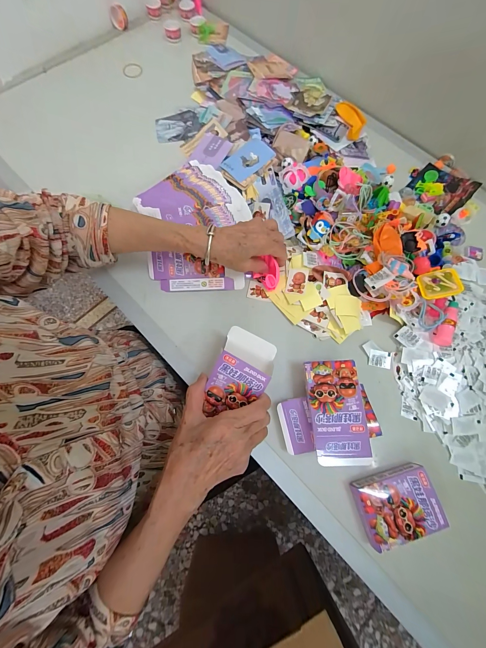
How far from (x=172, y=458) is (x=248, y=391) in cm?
10.6

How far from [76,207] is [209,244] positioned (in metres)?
0.160

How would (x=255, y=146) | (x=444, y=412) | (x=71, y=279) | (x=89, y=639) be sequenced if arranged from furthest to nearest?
(x=71, y=279)
(x=255, y=146)
(x=444, y=412)
(x=89, y=639)

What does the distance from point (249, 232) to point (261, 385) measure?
19.8cm

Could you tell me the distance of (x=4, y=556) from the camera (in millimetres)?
170

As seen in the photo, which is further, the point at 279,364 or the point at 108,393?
the point at 279,364

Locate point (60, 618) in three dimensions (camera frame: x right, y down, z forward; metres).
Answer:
(-0.164, 0.265, 0.223)

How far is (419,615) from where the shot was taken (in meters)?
0.279

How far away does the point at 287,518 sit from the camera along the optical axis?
0.842 meters

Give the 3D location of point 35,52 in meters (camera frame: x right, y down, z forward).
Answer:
(-0.447, -0.585, 0.536)

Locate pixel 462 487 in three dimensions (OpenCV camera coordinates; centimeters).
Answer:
(28.3, 21.1, 32.1)

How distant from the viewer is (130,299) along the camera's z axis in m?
0.390

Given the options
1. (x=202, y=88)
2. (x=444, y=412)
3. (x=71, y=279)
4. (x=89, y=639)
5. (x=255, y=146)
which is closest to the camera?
(x=89, y=639)

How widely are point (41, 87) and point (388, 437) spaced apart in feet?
3.024

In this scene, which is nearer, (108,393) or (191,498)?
(191,498)

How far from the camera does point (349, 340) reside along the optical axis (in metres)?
0.376

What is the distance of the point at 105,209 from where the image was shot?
30.6 cm

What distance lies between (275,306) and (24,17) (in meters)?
0.765

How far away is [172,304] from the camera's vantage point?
38.9 centimetres

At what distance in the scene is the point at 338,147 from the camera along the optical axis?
467mm

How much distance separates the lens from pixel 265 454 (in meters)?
0.328

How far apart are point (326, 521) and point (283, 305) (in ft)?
0.937

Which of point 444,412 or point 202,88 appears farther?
point 202,88
